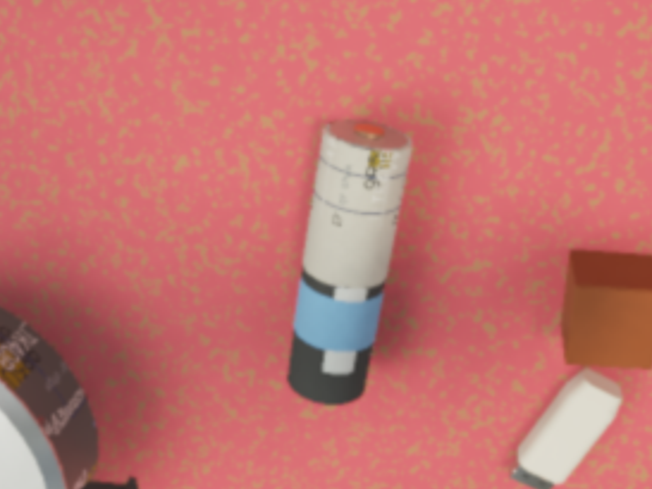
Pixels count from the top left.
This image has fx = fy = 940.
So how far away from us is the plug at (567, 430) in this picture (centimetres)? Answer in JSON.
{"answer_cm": 24.0}

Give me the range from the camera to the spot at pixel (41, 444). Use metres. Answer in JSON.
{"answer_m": 0.246}

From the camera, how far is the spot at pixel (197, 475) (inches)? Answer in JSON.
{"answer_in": 11.1}

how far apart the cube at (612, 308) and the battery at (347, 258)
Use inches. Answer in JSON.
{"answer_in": 2.5}

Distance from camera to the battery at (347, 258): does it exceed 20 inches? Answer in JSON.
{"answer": false}

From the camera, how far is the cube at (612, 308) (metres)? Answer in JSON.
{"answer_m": 0.211}

